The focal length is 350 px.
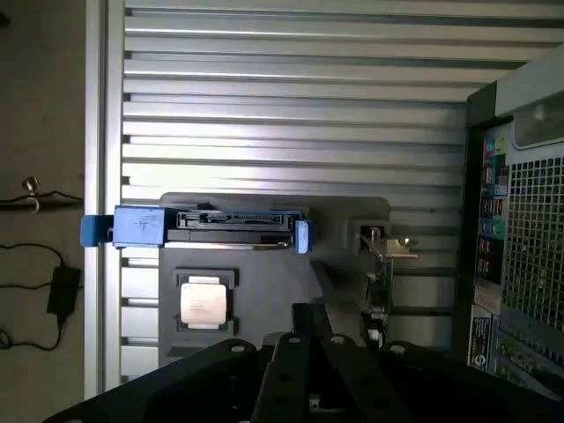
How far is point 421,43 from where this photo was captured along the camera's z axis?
1.072 ft

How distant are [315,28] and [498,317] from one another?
12.35 inches

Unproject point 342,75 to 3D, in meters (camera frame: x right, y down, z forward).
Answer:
(0.058, -0.134, 0.329)

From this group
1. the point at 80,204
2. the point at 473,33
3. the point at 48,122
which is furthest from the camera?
the point at 48,122

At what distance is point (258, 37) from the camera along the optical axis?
0.331 m

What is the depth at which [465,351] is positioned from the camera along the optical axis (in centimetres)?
31.7

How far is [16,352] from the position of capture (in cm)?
125.8

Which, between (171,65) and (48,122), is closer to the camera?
(171,65)

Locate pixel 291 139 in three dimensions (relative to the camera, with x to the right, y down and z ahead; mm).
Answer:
(10, -73, 333)

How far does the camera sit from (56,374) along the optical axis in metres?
1.253

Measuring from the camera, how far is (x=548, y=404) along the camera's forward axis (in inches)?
3.01

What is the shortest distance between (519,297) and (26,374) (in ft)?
5.206

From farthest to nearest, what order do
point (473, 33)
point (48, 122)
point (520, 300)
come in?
1. point (48, 122)
2. point (473, 33)
3. point (520, 300)

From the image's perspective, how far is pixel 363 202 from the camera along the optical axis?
325 mm

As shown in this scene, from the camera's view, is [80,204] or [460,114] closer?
[460,114]

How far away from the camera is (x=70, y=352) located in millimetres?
1246

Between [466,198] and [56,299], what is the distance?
137.2 centimetres

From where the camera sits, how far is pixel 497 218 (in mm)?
283

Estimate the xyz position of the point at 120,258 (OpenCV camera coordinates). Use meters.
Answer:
(-0.159, 0.042, 0.341)

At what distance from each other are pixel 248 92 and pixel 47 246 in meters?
1.227

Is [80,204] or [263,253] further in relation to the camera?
[80,204]

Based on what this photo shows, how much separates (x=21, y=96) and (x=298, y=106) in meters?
1.332

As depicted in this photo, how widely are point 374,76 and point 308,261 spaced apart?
18.7 cm
